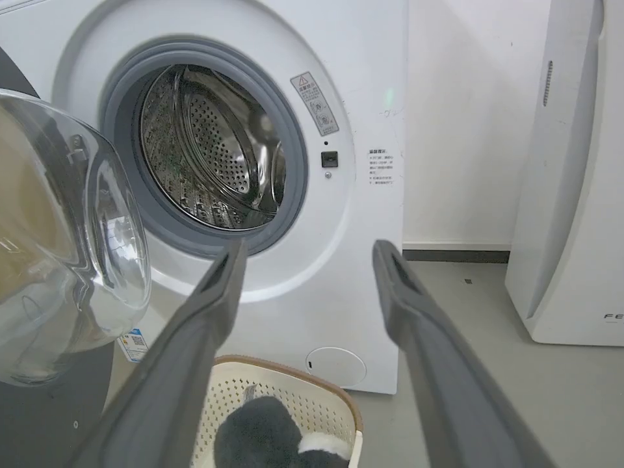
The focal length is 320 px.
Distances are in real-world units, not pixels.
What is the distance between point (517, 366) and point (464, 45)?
28.81 inches

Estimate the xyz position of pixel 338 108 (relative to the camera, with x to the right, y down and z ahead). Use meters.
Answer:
(0.033, -0.158, 0.400)

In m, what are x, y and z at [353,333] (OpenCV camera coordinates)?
(0.071, 0.173, 0.557)

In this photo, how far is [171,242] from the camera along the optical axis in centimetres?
56.5

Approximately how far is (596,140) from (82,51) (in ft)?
2.555

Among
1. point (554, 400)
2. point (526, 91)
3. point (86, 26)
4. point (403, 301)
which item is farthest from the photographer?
point (526, 91)

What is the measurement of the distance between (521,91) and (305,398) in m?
0.838

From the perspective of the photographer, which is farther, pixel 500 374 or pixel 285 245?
pixel 500 374

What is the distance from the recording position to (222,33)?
389mm

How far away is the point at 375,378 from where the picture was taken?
60.0 cm

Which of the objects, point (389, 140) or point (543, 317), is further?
point (543, 317)

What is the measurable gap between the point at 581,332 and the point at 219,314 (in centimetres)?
84.8

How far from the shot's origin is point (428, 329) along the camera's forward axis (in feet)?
0.246

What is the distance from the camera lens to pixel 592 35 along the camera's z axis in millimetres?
448

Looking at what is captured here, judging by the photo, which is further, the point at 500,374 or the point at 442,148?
the point at 442,148

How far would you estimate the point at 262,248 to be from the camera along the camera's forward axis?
0.529 m

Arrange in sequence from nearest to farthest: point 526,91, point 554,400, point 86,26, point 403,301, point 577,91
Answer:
point 403,301, point 86,26, point 577,91, point 554,400, point 526,91

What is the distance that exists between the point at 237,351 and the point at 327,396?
217 mm

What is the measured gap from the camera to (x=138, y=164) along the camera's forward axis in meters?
0.559

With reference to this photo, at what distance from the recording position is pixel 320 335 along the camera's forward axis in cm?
57.2

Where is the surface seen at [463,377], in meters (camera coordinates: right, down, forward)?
(0.030, 0.029, 0.064)

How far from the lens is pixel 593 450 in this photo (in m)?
0.510

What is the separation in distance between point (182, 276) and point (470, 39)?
2.708ft
